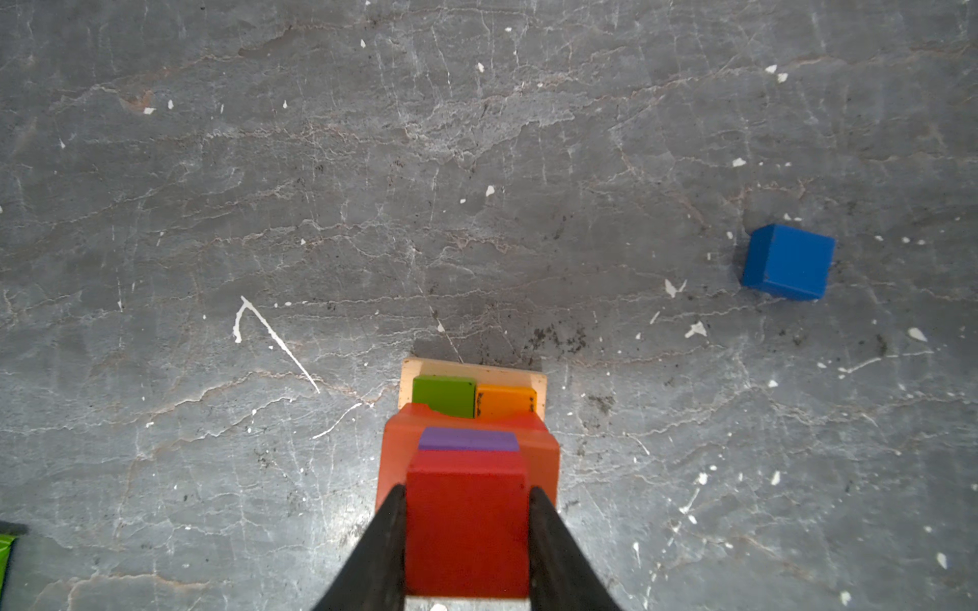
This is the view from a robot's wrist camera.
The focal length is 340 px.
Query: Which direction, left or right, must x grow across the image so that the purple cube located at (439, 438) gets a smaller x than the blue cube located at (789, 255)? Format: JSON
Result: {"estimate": "right"}
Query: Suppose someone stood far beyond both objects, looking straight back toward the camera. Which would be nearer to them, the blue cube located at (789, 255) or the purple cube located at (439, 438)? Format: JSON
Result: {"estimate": "the blue cube"}
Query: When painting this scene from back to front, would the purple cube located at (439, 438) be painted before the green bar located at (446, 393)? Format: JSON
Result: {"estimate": "no"}
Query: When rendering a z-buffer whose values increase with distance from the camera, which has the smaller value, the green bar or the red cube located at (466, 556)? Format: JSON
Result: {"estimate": "the red cube"}
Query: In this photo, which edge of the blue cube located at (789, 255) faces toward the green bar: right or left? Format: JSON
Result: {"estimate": "left"}
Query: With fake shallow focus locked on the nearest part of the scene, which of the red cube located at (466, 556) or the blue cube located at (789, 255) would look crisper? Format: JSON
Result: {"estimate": "the red cube"}
